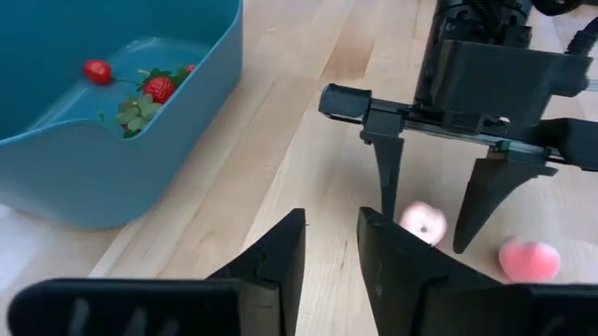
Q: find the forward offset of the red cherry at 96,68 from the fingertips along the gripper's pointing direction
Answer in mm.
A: Roughly 235 mm ahead of the tips.
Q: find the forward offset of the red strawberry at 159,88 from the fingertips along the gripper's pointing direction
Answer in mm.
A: Roughly 198 mm ahead of the tips.
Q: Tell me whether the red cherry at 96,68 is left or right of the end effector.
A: Pretty sure it's left.
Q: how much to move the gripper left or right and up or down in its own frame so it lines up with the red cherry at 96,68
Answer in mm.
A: You'd move 227 mm to the left and 49 mm up.
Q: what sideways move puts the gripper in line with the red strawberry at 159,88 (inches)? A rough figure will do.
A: I'd say 6 in to the left.
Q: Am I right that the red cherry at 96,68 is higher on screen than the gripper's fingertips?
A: Yes.
